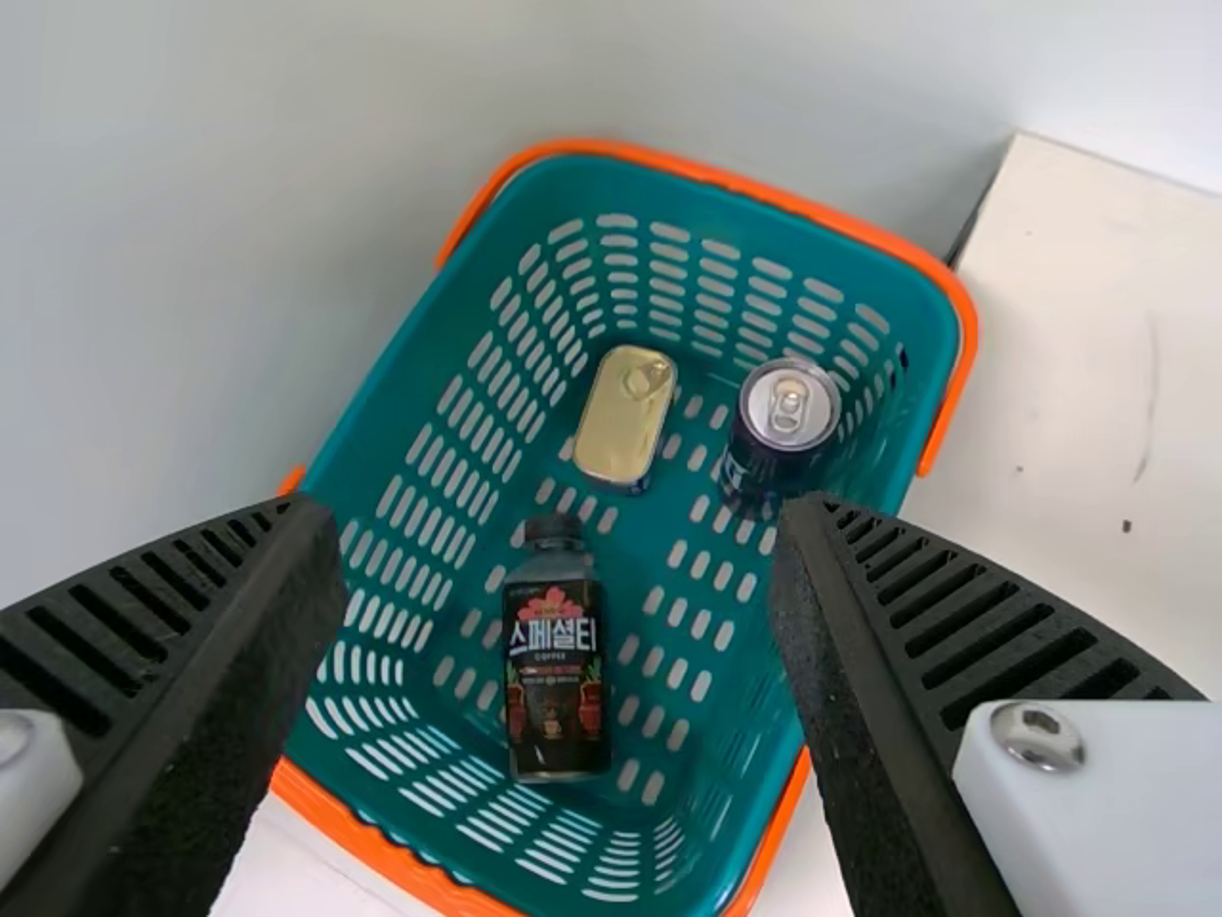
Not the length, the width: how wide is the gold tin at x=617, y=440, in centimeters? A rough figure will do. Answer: 6
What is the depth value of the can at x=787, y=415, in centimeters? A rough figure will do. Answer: 40
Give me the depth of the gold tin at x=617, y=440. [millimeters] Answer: 517
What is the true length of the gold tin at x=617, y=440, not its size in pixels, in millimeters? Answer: 106
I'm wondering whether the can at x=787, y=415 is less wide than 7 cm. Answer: Yes.
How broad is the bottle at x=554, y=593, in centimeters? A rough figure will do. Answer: 6
